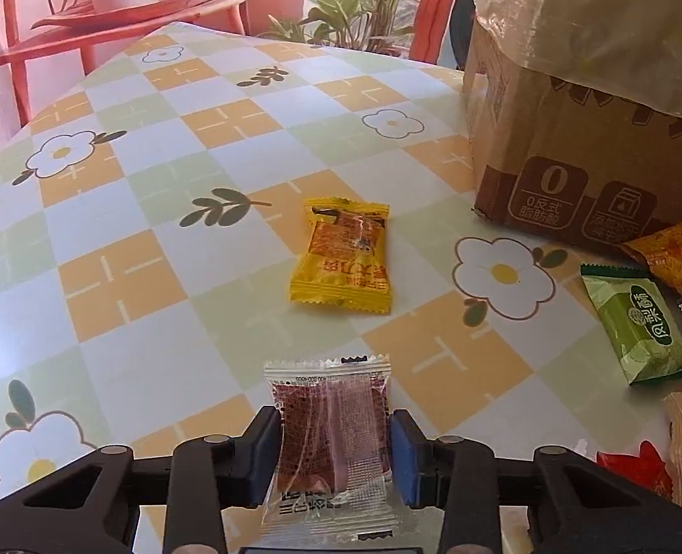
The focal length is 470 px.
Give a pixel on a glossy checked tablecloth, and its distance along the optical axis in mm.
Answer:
[141,236], 231 mm

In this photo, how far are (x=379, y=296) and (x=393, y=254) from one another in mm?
35

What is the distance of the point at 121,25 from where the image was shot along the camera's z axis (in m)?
0.630

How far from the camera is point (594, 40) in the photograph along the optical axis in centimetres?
16.1

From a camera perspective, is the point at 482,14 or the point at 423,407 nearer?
the point at 423,407

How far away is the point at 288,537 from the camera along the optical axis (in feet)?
0.452

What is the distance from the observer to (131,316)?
19.8cm

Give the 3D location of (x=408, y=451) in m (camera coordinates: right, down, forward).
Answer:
(0.017, 0.042, 0.109)

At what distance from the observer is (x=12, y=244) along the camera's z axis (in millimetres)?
223

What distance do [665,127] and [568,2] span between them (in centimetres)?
7.8

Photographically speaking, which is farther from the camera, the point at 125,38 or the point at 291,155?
the point at 125,38

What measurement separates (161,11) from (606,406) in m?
0.803

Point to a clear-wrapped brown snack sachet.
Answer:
[327,443]

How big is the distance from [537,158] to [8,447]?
0.274 metres

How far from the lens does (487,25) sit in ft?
0.713

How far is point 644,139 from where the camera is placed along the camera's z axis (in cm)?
18.6

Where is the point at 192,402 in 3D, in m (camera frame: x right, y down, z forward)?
(-0.058, 0.048, 0.173)

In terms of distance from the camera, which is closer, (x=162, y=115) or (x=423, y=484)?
(x=423, y=484)

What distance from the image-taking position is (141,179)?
0.263 meters

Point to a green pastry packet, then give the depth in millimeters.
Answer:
[645,324], 195 millimeters

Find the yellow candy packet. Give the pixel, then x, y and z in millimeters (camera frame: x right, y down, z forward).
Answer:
(343, 259), at (1, -8, 212)
